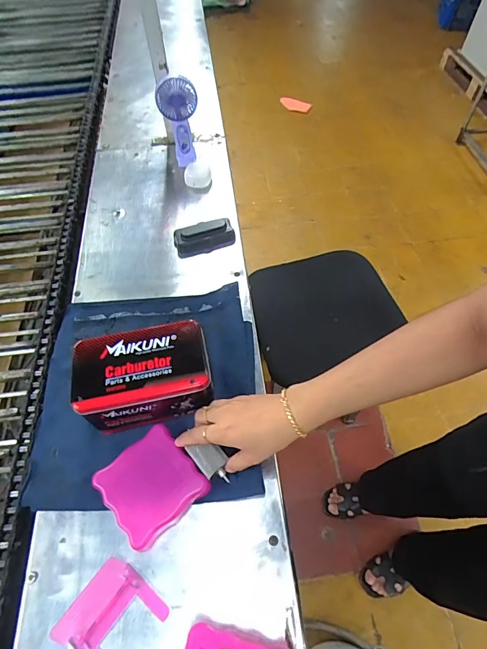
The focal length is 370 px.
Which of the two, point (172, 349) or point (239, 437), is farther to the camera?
point (172, 349)

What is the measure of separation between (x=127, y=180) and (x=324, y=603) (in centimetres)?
115.8

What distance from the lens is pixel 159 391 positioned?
16.80 inches

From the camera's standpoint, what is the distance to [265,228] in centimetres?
177.5

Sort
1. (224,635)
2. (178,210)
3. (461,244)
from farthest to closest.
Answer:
(461,244) > (178,210) > (224,635)

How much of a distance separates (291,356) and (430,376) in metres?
0.47

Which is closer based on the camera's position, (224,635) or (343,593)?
(224,635)

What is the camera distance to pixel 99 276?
65.0 cm

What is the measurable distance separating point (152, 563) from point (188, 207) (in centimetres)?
61.0

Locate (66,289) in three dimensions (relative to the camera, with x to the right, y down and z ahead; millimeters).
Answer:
(-317, -62, 660)

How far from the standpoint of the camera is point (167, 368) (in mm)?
438

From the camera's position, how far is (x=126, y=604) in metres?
0.40

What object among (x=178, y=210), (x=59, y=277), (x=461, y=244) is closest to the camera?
(x=59, y=277)

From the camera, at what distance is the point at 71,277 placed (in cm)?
67.6

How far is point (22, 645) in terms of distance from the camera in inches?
15.03

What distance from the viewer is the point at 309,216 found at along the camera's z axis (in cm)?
178.7

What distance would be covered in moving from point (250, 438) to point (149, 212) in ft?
1.68

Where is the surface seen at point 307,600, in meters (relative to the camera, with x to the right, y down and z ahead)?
(0.168, 0.731, 0.978)

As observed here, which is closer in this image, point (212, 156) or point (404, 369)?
point (404, 369)

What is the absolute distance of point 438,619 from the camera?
964mm

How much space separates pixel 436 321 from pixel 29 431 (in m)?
0.54

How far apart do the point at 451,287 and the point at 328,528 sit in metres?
1.06

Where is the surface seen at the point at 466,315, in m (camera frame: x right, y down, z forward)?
(0.210, -0.009, 0.348)
